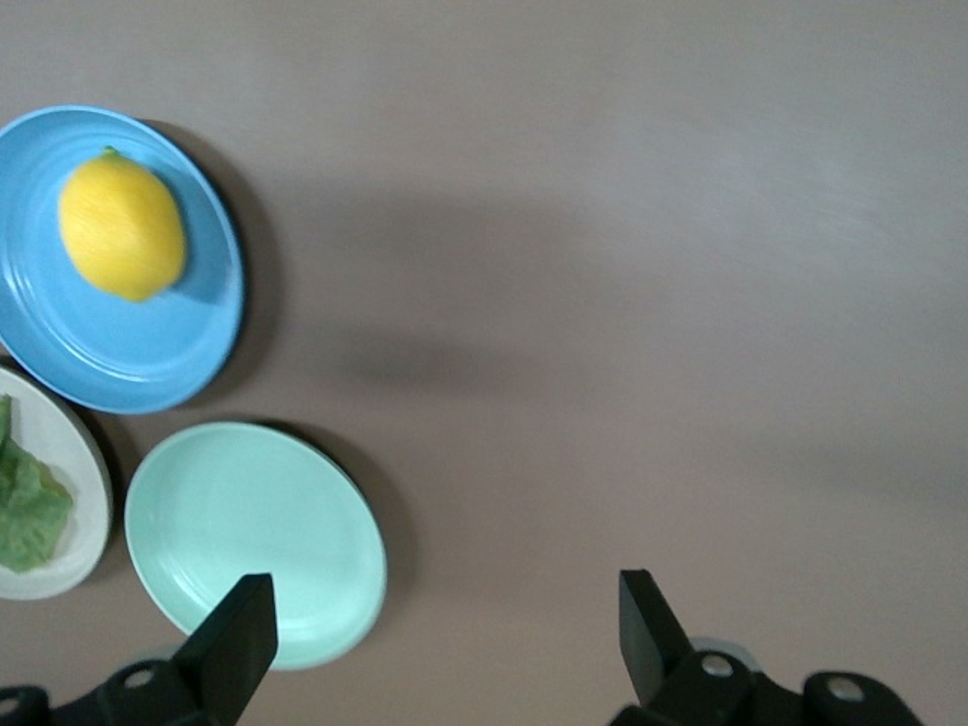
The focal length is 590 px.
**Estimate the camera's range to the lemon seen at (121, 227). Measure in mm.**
334 millimeters

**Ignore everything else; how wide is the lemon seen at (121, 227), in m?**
0.068 meters

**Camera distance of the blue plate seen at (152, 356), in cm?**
39.8 centimeters

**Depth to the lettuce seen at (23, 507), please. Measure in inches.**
17.2 inches

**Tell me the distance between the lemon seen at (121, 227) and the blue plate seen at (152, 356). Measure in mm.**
99 millimeters

